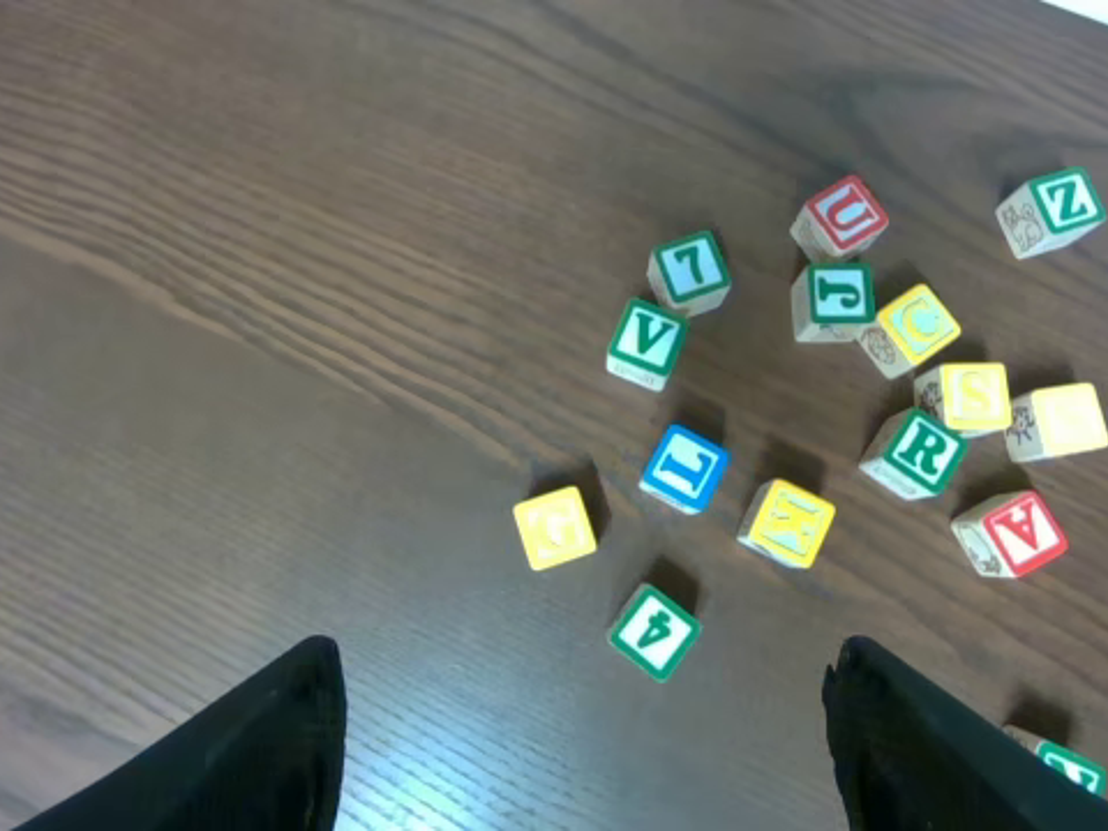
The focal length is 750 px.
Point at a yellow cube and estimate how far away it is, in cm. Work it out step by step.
Pixel: (552, 518)
Edge pixels: (543, 495), (566, 562)
Span in the image = √((566 - 543)² + (562 - 495)²) = 71 px
Physical span ≈ 3.1 cm
Depth = focal length × physical span / span in the image = 750 × 3.1 / 71 = 32.7 cm
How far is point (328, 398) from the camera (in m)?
0.37
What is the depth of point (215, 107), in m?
0.40
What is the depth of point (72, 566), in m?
0.36
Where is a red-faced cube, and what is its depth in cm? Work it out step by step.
Pixel: (1007, 532)
Edge pixels: (971, 558), (1051, 512)
Span in the image = √((1051 - 971)² + (558 - 512)²) = 92 px
Physical span ≈ 3.9 cm
Depth = focal length × physical span / span in the image = 750 × 3.9 / 92 = 31.8 cm
